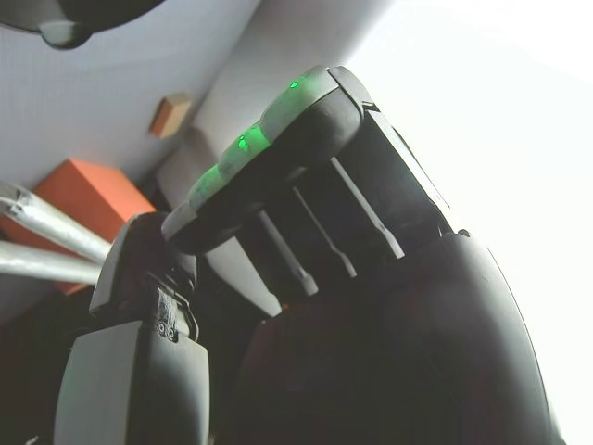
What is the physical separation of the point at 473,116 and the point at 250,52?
25.4 centimetres

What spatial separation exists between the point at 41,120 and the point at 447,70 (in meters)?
0.36

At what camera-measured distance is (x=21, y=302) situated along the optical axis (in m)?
0.53

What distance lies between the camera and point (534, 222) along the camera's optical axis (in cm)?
37.0

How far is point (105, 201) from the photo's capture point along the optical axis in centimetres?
30.6

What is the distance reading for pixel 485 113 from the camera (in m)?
0.32

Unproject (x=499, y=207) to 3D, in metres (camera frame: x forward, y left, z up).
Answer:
(0.372, -0.223, 0.036)

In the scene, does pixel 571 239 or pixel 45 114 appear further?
pixel 571 239

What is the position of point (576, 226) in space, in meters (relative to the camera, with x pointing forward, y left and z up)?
(0.357, -0.307, 0.012)

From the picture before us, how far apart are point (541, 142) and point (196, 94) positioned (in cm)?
38.8

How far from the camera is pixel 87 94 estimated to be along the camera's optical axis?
0.24 m

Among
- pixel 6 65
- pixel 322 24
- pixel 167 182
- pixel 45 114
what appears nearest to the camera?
pixel 6 65

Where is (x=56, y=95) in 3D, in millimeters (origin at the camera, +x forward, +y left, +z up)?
(221, 193, 105)

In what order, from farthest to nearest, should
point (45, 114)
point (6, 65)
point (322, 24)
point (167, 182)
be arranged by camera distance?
point (167, 182) > point (322, 24) > point (45, 114) > point (6, 65)

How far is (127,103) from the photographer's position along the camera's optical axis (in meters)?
0.29

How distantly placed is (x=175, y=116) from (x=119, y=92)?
0.09 m

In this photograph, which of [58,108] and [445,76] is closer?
[58,108]

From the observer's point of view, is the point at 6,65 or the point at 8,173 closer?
the point at 6,65

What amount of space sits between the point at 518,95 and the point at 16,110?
0.42 m

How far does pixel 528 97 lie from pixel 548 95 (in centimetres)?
1.8

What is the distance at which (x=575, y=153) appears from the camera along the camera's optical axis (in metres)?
0.31

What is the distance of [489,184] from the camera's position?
360 millimetres

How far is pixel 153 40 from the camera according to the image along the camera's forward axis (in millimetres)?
242
